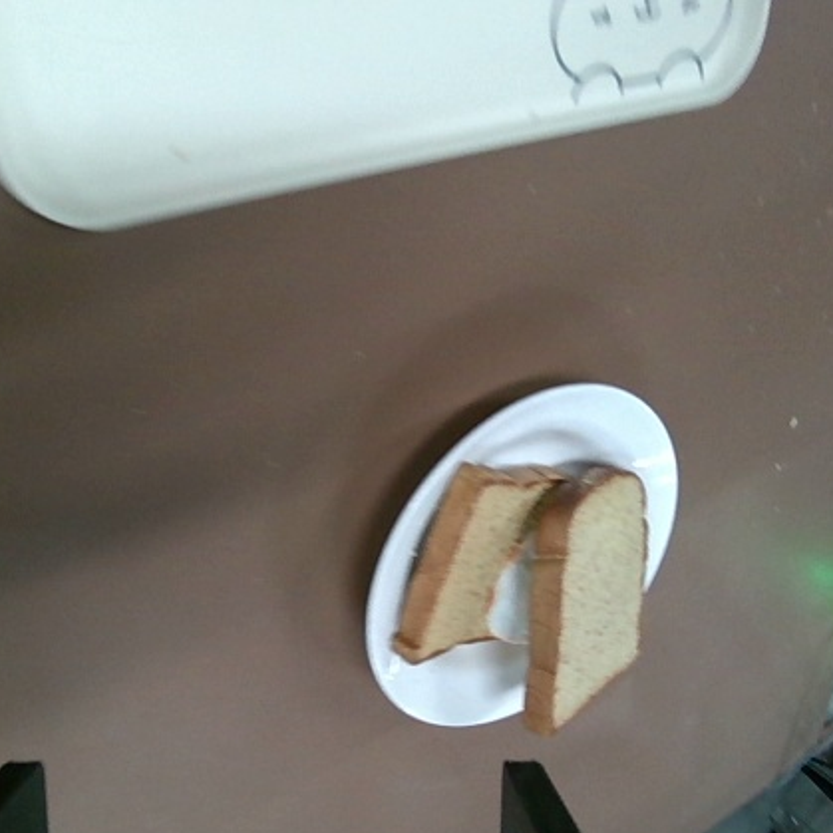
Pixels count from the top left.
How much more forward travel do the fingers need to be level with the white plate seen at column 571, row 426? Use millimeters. 265
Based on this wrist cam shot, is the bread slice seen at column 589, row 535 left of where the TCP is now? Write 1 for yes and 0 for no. 0
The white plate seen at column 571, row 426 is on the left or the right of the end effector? right
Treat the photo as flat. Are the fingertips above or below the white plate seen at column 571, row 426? below
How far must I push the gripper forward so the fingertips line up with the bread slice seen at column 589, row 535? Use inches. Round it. 10
